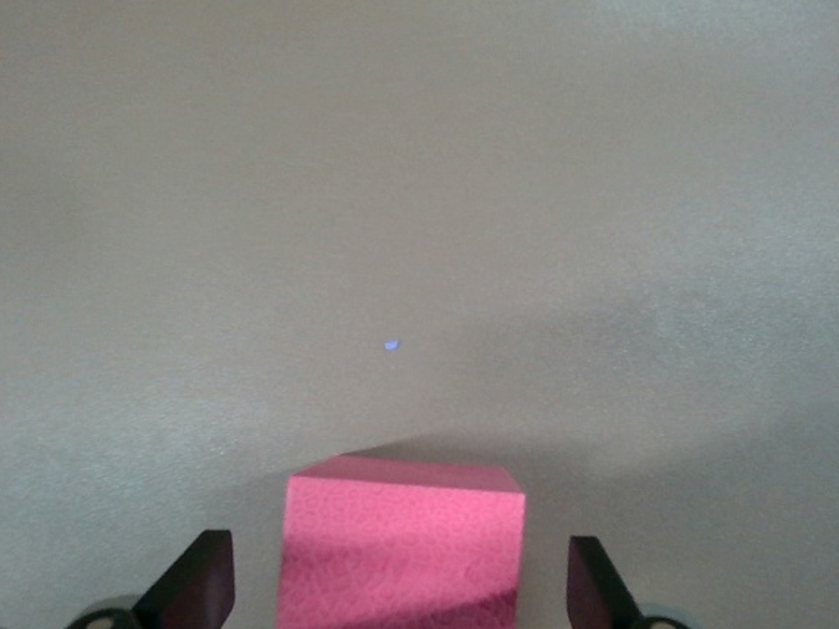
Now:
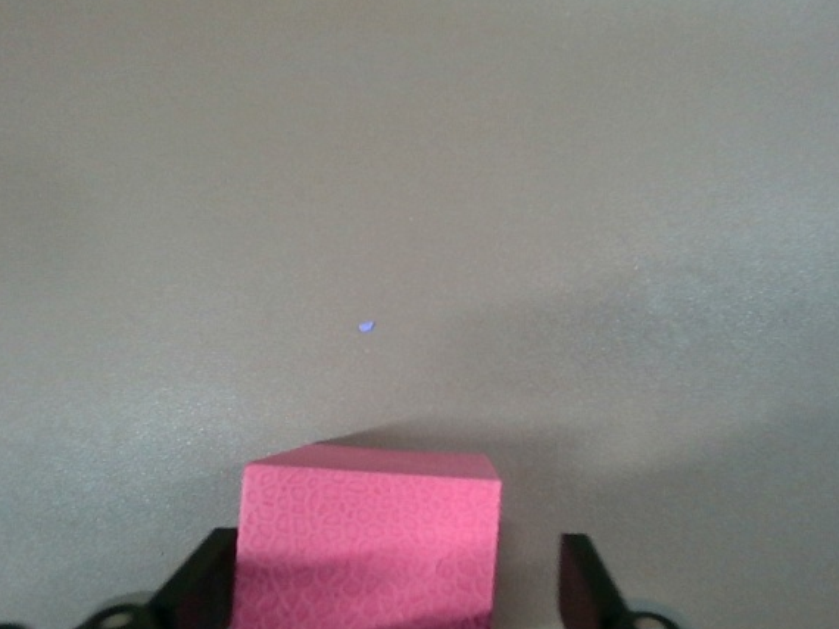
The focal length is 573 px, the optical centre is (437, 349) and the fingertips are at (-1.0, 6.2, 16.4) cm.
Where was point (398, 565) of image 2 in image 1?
[430, 571]
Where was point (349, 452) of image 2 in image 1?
[379, 465]
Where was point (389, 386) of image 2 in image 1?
[412, 402]
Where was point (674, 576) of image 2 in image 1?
[682, 583]
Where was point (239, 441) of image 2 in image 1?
[270, 452]
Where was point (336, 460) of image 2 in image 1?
[370, 472]
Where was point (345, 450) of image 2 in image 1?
[374, 461]
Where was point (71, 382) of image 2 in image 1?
[110, 393]
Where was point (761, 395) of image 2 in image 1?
[762, 414]
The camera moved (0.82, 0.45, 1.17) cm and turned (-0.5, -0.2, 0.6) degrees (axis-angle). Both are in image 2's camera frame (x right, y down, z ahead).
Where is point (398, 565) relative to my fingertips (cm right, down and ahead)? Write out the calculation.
In image 1: (430, 571)
Lens distortion: small
Without the rotation = (430, 571) rotated by (0.5, 0.2, -0.6) degrees = (434, 565)
Disparity in x = 434 − 398 = 36 px
Pixels from centre = 434 − 437 = -3 px
Depth = (focal length × move right − pixels from centre × move ahead) / disparity = (573 × 0.82 − (-3) × 1.17) / 36 = (469.86 − (-3.51)) / 36 = 473.37 / 36 = 13.1 cm
Right of the camera = (x − centre x) × depth / focal length = (398 − 437) × 13.1 / 573 = -0.9 cm
Down from the camera = (y − centre y) × depth / focal length = (565 − 349) × 13.1 / 573 = 4.9 cm
Offset = (right, down, depth) − fingertips = (-0.9, 4.9, 13.1) − (-1.0, 6.2, 16.4) = (0.1, -1.3, -3.3) cm
Between the fingers? maybe
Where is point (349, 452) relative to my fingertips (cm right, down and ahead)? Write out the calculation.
In image 1: (379, 465)
Lens distortion: small
Without the rotation = (379, 465) rotated by (0.5, 0.2, -0.6) degrees = (382, 460)
Disparity in x = 382 − 349 = 33 px
Pixels from centre = 382 − 437 = -55 px
Depth = (focal length × move right − pixels from centre × move ahead) / disparity = (573 × 0.82 − (-55) × 1.17) / 33 = (469.86 − (-64.35)) / 33 = 534.21 / 33 = 16.2 cm
Right of the camera = (x − centre x) × depth / focal length = (349 − 437) × 16.2 / 573 = -2.5 cm
Down from the camera = (y − centre y) × depth / focal length = (452 − 349) × 16.2 / 573 = 2.9 cm
Offset = (right, down, depth) − fingertips = (-2.5, 2.9, 16.2) − (-1.0, 6.2, 16.4) = (-1.5, -3.3, -0.2) cm
Between the fingers? no
